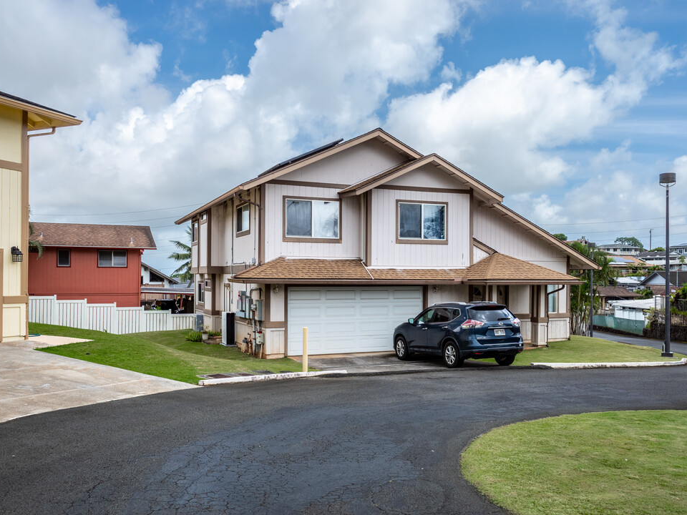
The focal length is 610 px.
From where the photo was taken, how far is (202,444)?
25.7ft

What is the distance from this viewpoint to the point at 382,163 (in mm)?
21980

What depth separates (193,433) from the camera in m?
8.42

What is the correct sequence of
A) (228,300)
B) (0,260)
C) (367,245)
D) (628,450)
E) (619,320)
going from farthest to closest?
(619,320) > (228,300) > (367,245) > (0,260) > (628,450)

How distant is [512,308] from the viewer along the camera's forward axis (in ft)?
73.9

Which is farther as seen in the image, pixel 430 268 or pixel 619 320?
pixel 619 320

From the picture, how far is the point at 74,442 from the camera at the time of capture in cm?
788

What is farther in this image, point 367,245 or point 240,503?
point 367,245

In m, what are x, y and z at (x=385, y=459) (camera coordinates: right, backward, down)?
(0.49, -7.20, 2.38)

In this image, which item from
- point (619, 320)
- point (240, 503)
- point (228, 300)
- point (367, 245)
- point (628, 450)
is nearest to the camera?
point (240, 503)

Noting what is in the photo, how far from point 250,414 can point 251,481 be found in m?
3.47

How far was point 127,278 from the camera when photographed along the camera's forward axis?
35805mm

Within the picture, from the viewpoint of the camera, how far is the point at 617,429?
8.52 metres

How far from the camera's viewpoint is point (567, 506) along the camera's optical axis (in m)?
5.46

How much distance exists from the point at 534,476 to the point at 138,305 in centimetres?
3371

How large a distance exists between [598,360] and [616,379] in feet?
14.3

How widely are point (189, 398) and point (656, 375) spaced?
11708mm

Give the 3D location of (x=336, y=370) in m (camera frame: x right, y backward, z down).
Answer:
(-0.17, -15.97, 2.95)

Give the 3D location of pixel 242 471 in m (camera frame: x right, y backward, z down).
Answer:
(-1.11, -6.73, 2.35)

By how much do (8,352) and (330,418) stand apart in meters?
9.63

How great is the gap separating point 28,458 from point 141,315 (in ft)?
79.2

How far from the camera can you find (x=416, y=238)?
69.7 ft

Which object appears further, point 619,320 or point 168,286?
point 168,286
